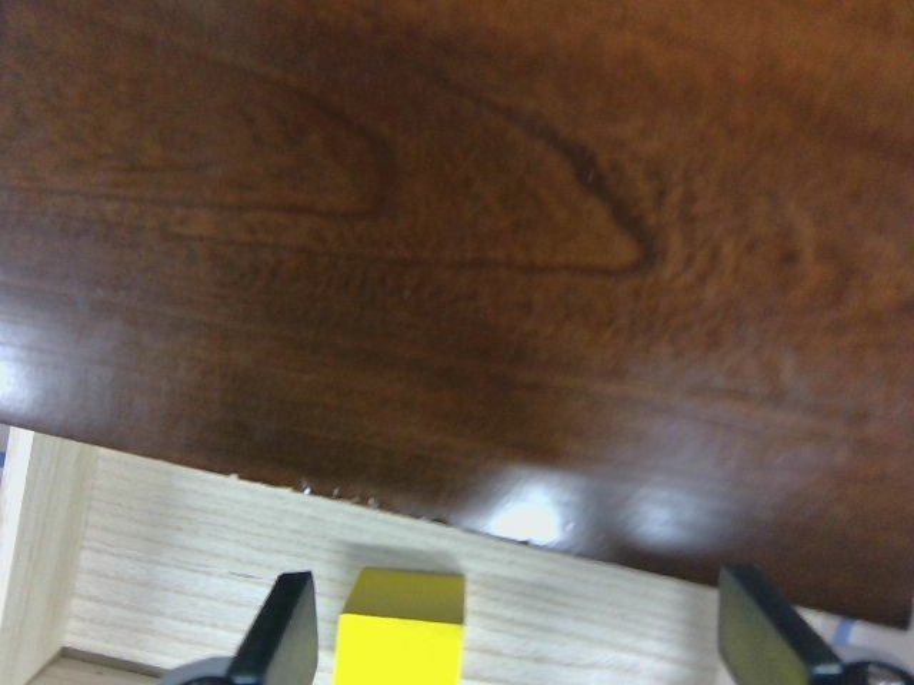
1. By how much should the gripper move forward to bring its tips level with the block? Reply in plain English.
90 millimetres more.
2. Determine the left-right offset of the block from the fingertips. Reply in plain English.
36 millimetres to the left.
